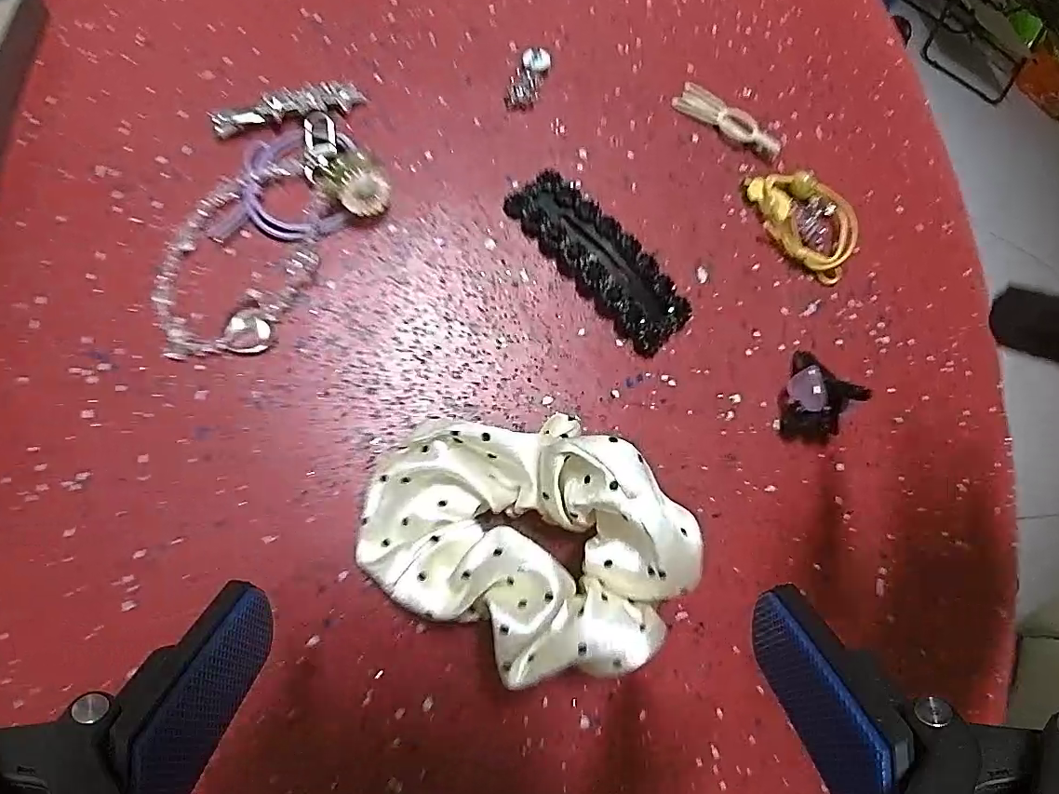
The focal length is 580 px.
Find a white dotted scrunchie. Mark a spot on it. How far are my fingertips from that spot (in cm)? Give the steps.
Where the fingertips would meet: pixel (507, 567), depth: about 13.1 cm
White dotted scrunchie: pixel (427, 547), depth: about 17.1 cm
Forward = object depth - fingertip depth = 17.1 - 13.1 = 4.0 cm
Right of the fingertips: about -2.4 cm
Down from the fingertips: about 0.5 cm
Total distance = sqrt(forward^2 + right^2 + down^2) = sqrt(4.0^2 + (-2.4)^2 + 0.5^2) = 4.7 cm
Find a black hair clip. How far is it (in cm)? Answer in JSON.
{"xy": [608, 265], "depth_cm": 20.9}
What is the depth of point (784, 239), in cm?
22.9
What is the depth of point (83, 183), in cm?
19.0
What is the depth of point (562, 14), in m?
0.24
